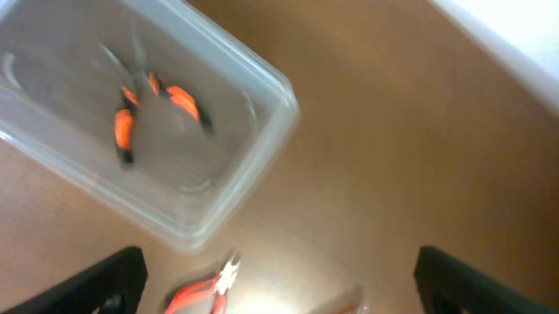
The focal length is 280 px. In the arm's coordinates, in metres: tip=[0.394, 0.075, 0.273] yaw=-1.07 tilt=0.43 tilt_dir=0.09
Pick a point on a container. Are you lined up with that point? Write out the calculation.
Container: pixel (185, 184)
Going straight down, the gripper lands at: (239, 174)
Gap right in the picture ≈ -0.068 m
Gap up in the picture ≈ -0.013 m
Picture right, in the arm's axes = (cos(yaw), sin(yaw)) = (cos(-1.07), sin(-1.07)) = (0.480, -0.877)
Picture up, in the arm's axes = (-sin(yaw), cos(yaw)) = (0.877, 0.480)
Move = gap right × picture right + gap up × picture up = -0.068 × (0.480, -0.877) + (-0.013) × (0.877, 0.480) = (-0.044, 0.053) m
Target = tip + move = (0.394, 0.075) + (-0.044, 0.053) = (0.350, 0.128) m
Length of the move = √((-0.044)² + 0.053²) = 0.069 m
Lined up (within 0.02 m)? 0.069 ≥ 0.02, so no
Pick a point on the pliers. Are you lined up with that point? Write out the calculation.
Pliers: pixel (196, 291)
Going straight down, the gripper lands at: (239, 174)
Gap right in the picture ≈ -0.055 m
Gap up in the picture ≈ -0.155 m
Picture right, in the arm's axes = (cos(yaw), sin(yaw)) = (cos(-1.07), sin(-1.07)) = (0.480, -0.877)
Picture up, in the arm's axes = (-sin(yaw), cos(yaw)) = (0.877, 0.480)
Move = gap right × picture right + gap up × picture up = -0.055 × (0.480, -0.877) + (-0.155) × (0.877, 0.480) = (-0.162, -0.026) m
Target = tip + move = (0.394, 0.075) + (-0.162, -0.026) = (0.232, 0.049) m
Length of the move = √((-0.162)² + (-0.026)²) = 0.164 m
Lined up (within 0.02 m)? 0.164 ≥ 0.02, so no
